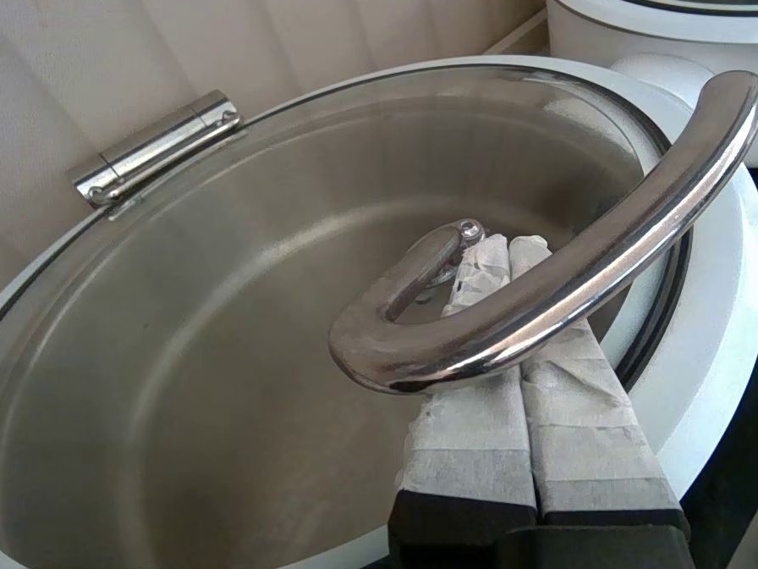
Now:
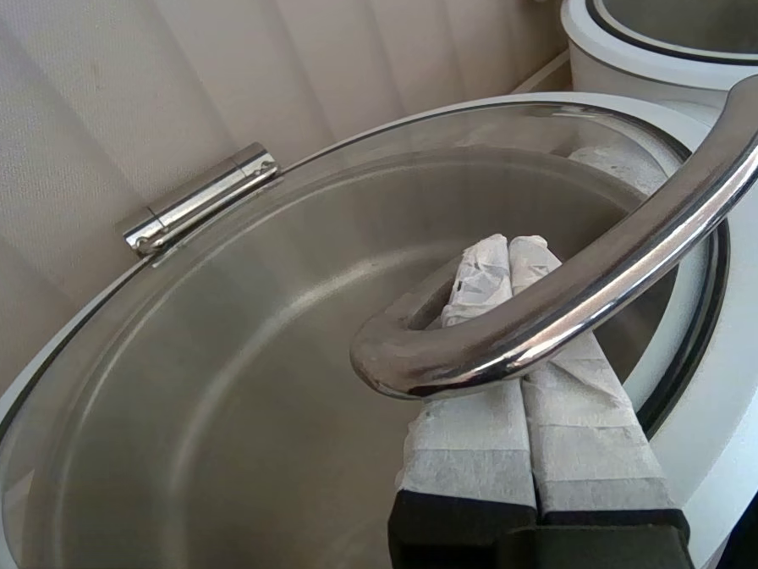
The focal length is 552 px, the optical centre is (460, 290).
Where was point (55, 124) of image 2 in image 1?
out of view
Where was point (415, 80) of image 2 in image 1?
[387, 31]
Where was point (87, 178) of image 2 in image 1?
[33, 121]
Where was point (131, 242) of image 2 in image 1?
[83, 191]
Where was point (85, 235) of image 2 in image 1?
[33, 184]
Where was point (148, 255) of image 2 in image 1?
[102, 206]
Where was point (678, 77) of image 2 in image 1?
[656, 27]
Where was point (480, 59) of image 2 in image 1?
[455, 11]
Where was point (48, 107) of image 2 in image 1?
out of view
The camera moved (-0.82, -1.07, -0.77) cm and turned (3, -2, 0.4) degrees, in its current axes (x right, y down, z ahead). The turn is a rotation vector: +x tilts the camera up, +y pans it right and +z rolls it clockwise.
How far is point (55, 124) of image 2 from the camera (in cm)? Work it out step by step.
Same point in image 1: out of view, so can't triangulate
Depth by eye: about 33.2 cm
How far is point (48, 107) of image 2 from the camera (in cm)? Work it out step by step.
Same point in image 1: out of view, so can't triangulate
Depth by eye: about 32.8 cm
